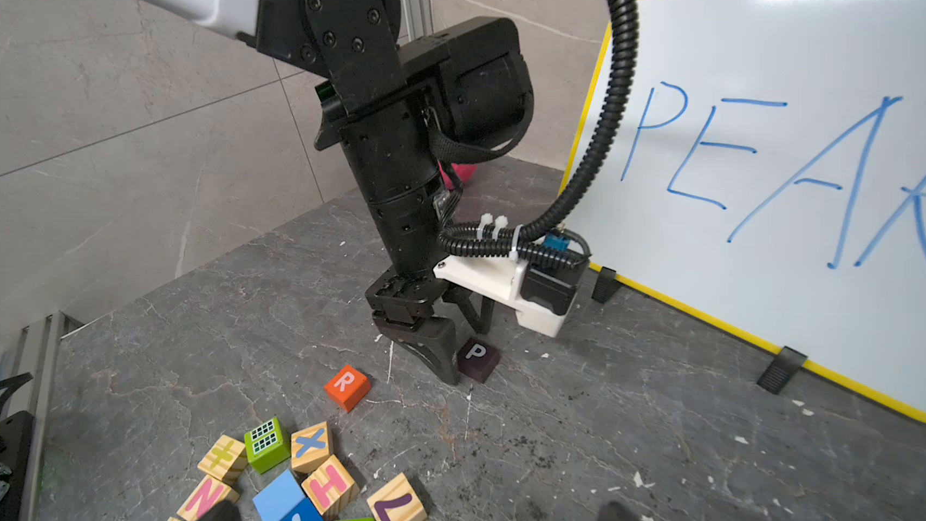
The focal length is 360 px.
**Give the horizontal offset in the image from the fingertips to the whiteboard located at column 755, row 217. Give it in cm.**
23.8 right

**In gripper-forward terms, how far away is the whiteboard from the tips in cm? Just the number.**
20.2

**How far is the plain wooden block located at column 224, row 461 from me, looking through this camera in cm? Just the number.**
29.0

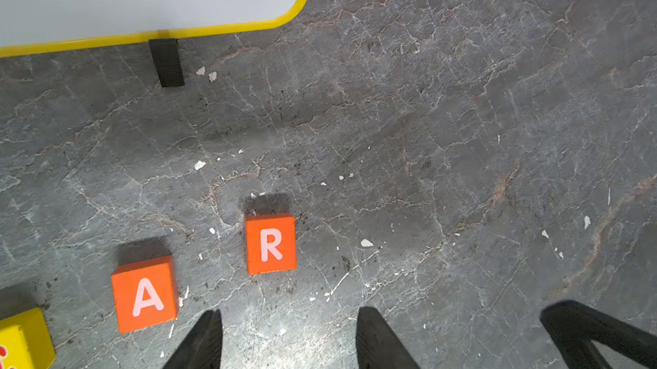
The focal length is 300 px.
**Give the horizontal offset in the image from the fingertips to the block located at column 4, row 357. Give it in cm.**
13.6 left

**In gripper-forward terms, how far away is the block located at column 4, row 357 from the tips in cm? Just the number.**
2.6

